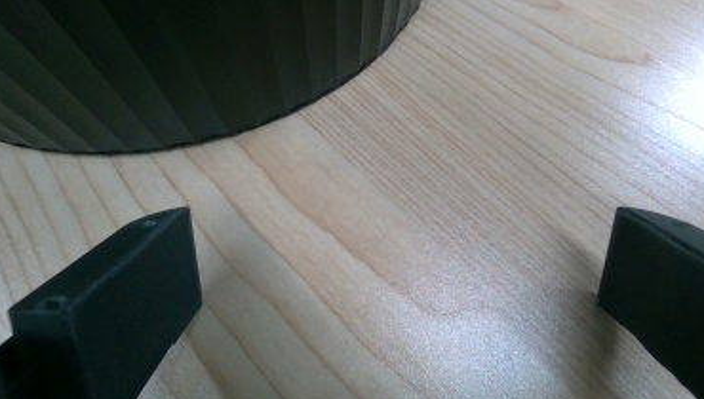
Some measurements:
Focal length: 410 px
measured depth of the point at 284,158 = 11.3 cm
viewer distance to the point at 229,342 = 9.2 cm
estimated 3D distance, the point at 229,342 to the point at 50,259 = 5.1 cm
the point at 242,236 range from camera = 10.3 cm
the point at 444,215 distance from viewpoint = 10.4 cm
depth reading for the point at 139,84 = 9.1 cm
